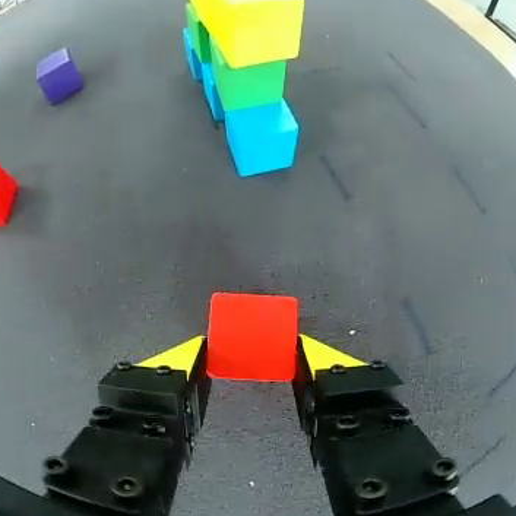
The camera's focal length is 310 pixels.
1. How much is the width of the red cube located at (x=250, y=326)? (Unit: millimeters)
Looks like 29 mm.
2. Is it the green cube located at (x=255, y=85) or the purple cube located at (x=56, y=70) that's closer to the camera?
The green cube is closer.
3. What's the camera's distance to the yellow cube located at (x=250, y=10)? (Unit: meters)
0.090 m from the camera.
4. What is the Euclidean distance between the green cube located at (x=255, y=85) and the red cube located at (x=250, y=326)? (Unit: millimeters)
It's about 102 mm.
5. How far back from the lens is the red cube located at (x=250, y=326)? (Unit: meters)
It's roughly 0.099 m from the lens.
